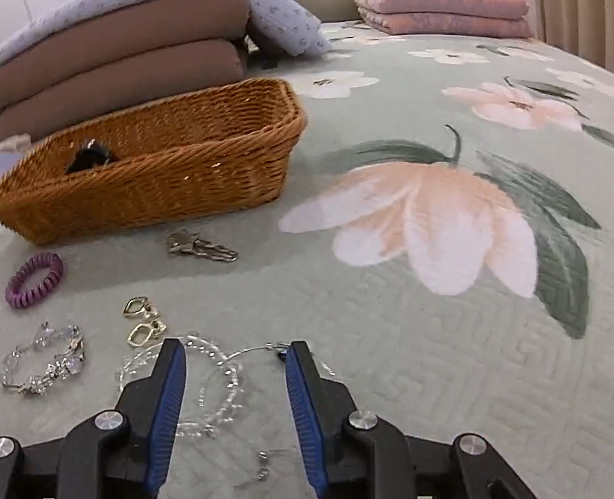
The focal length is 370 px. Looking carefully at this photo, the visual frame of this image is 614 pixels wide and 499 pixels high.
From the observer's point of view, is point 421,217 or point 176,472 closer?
point 176,472

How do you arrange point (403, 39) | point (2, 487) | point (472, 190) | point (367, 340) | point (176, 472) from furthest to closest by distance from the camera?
point (403, 39), point (472, 190), point (367, 340), point (176, 472), point (2, 487)

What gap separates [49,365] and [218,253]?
0.426ft

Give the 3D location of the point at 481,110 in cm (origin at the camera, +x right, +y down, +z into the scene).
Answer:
(22.8, -17.2, 41.2)

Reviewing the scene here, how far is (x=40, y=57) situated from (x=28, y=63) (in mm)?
34

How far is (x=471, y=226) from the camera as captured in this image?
0.233m

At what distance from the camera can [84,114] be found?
646 millimetres

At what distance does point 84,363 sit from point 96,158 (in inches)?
7.53

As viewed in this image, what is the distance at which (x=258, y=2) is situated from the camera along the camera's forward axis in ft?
2.035

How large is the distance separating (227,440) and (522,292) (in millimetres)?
170

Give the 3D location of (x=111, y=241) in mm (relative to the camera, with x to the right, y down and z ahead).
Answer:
(-153, -7, 263)

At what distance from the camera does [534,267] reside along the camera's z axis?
197 millimetres

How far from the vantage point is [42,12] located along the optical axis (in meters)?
1.391

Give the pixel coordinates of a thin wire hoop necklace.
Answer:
(255, 358)

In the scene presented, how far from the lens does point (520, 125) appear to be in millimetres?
370

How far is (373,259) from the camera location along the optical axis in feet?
0.718

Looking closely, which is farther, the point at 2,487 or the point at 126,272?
the point at 126,272

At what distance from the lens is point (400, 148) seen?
33.3cm
